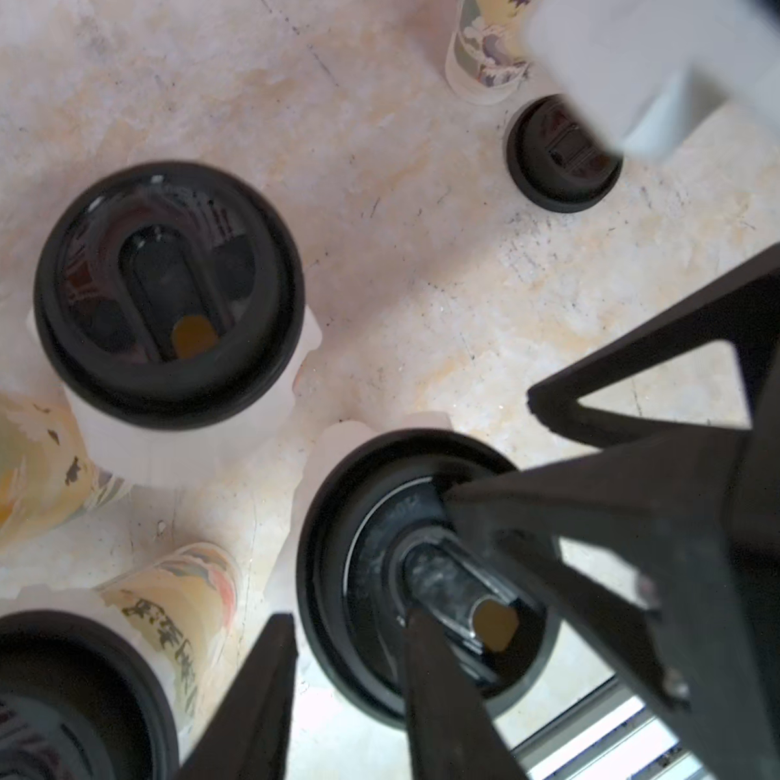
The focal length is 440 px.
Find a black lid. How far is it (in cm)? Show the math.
Pixel: (168, 274)
Edge pixels: (35, 295), (303, 295)
Apparent size = 303 − 35 = 268 px
Physical size ≈ 8.3 cm
Distance = focal length × physical size / apparent size = 440 × 8.3 / 268 = 13.6 cm
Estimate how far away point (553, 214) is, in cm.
34.8
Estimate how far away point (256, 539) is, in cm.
31.3
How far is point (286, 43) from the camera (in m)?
0.358
